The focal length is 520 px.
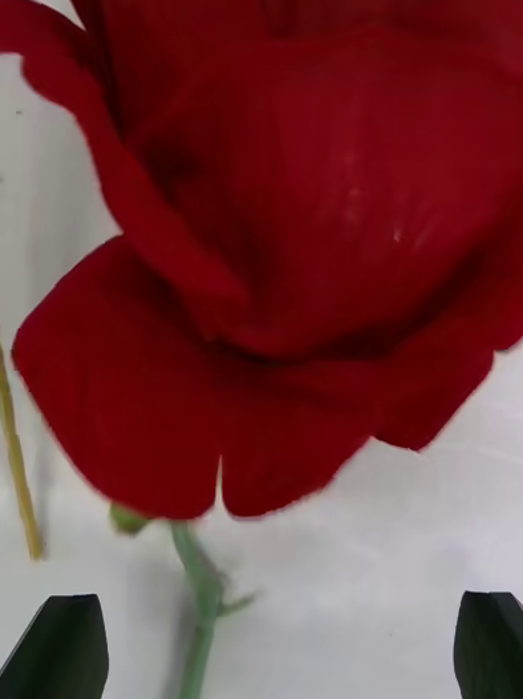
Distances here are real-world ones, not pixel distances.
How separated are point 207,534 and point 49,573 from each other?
0.137 ft

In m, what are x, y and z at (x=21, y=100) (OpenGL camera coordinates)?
(-0.048, 0.050, -0.104)

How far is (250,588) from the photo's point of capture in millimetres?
137

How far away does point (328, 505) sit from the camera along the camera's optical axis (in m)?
0.132

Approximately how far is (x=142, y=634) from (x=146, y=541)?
0.029 metres

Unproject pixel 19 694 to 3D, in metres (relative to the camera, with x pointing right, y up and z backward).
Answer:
(-0.036, -0.051, -0.077)

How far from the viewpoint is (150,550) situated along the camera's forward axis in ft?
0.435

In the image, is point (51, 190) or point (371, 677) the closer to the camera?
point (51, 190)

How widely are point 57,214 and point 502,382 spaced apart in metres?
0.109

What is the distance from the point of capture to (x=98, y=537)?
131mm

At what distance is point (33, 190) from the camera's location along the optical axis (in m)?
0.108

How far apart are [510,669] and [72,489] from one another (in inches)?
3.88

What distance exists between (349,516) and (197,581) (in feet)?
0.142

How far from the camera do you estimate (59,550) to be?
0.430ft

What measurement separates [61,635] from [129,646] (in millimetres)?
59

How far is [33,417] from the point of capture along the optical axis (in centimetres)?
12.1

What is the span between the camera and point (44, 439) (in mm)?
123

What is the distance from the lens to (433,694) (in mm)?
152

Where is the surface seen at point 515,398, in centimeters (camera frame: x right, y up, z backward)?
(6.3, -1.2, -12.8)
